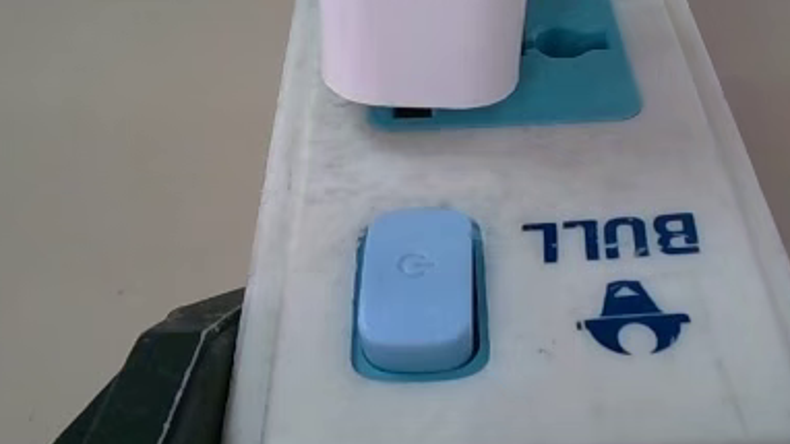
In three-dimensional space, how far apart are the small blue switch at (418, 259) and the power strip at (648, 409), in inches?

1.0 in

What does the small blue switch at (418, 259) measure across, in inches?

0.4 in

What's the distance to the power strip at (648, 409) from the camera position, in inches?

2.7 in

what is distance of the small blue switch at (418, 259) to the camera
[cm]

7.8 cm

